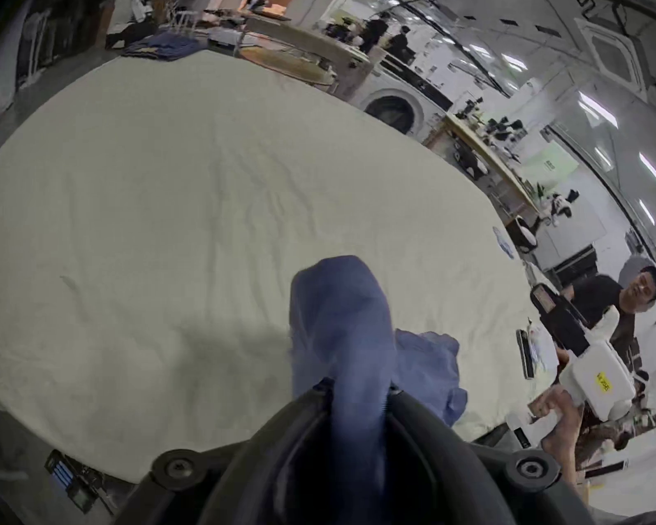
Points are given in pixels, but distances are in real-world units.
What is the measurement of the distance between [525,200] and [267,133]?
2.525 metres

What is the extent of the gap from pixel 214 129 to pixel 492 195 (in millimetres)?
5247

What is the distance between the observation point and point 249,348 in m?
0.235

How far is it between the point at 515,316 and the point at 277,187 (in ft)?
2.568

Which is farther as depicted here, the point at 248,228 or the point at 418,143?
the point at 418,143

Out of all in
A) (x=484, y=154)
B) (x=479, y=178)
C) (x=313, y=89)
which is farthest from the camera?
(x=479, y=178)

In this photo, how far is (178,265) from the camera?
241 millimetres

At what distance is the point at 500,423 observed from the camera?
329 mm

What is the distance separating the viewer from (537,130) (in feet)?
13.018

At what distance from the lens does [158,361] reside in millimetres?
182

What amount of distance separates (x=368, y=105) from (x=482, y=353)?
1.503m

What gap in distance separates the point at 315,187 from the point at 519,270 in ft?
3.342

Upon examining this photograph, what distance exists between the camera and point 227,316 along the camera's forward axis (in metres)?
0.242

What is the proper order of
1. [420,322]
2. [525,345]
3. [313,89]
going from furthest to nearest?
[313,89] > [525,345] > [420,322]

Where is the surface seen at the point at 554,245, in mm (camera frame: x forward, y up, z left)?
(3167, 395, -4471)

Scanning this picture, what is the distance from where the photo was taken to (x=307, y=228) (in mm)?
362

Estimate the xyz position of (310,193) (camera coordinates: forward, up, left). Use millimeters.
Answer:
(407, 122, 33)

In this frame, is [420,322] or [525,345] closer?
[420,322]

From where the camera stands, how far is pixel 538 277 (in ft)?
4.800

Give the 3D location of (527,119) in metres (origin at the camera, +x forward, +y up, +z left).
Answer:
(3.903, 3.945, -5.168)

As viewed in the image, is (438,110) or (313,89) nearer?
(313,89)

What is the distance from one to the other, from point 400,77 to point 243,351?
1567 mm

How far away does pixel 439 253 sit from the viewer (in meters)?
0.519
